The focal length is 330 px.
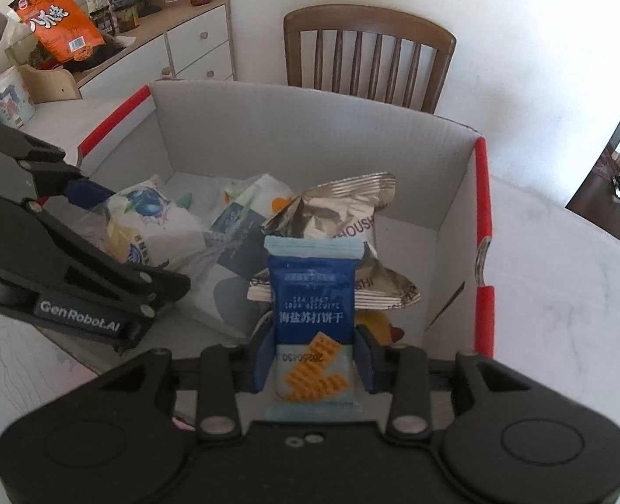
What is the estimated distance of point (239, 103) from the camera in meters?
0.24

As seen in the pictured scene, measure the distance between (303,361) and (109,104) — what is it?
540 mm

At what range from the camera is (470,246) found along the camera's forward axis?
166 millimetres

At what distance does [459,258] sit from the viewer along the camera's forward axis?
186 millimetres

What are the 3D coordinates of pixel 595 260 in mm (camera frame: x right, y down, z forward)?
(329, 8, 268)

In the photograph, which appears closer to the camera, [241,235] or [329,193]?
[329,193]

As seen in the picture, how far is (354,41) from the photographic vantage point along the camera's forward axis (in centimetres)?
77.3

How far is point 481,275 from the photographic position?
14.2 cm

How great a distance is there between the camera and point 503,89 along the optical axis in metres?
0.75

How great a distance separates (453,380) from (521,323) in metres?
0.20

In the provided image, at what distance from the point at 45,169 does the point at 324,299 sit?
170 mm

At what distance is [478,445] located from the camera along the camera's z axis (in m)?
0.05

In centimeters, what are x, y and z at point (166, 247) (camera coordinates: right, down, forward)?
(-8.2, -0.3, 17.4)

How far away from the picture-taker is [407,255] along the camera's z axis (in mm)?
268

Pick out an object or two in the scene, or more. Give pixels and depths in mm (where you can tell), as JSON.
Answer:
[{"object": "wooden chair", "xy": [374, 65], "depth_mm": 818}, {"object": "white drawer cabinet", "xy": [196, 53], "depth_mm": 776}, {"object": "blue sea-salt biscuit packet", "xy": [314, 302], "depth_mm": 144}, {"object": "crumpled silver foil packet", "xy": [345, 210], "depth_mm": 184}, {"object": "orange snack bag", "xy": [56, 22]}]

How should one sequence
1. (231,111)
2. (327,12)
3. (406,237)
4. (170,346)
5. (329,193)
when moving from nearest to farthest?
1. (329,193)
2. (170,346)
3. (231,111)
4. (406,237)
5. (327,12)

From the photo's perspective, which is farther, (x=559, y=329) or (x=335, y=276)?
(x=559, y=329)

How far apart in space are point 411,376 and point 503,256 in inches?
9.89
